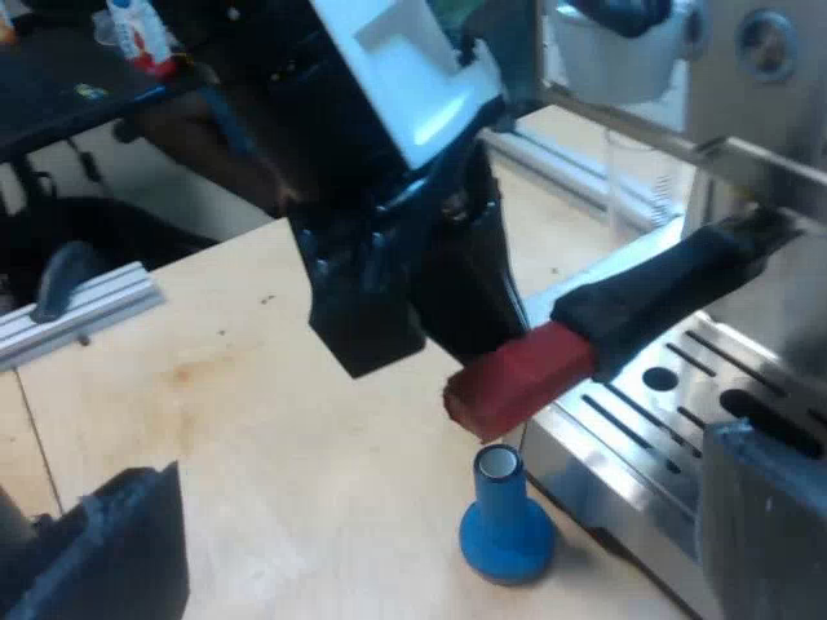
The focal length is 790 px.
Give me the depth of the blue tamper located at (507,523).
About 39.8 cm.
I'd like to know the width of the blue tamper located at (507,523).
About 4.6 cm.
